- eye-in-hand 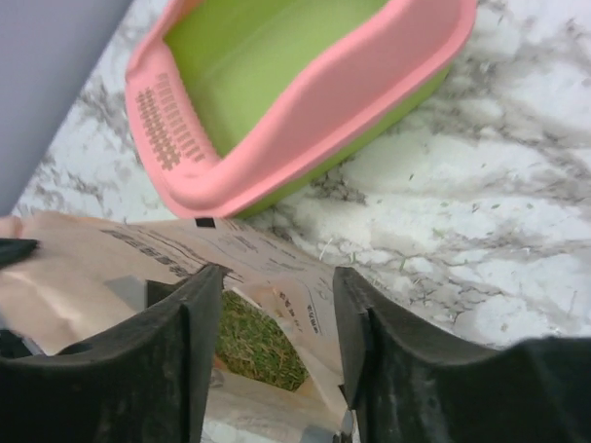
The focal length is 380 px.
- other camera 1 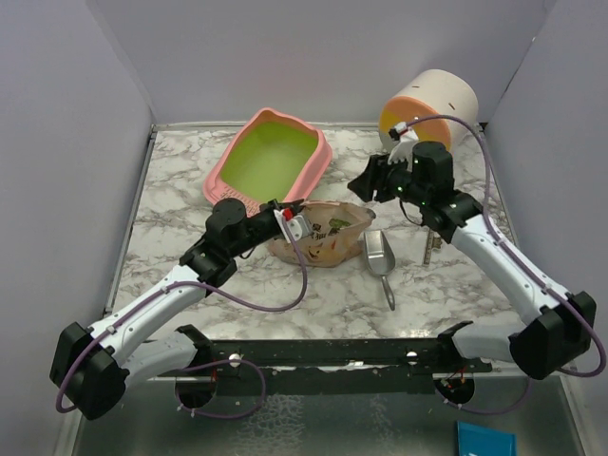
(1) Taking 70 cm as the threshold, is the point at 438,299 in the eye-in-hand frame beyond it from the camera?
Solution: No.
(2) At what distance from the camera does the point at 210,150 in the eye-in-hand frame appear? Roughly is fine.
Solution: 40 cm.
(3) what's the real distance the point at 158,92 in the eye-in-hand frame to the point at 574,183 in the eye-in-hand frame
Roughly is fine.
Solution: 43 cm.
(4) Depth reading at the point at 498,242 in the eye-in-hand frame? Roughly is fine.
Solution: 35 cm.
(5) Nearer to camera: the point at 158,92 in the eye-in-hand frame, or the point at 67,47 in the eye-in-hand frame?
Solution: The point at 158,92 in the eye-in-hand frame.
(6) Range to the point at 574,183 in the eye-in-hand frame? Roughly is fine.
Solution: 33 cm.
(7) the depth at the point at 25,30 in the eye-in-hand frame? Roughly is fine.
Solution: 58 cm.
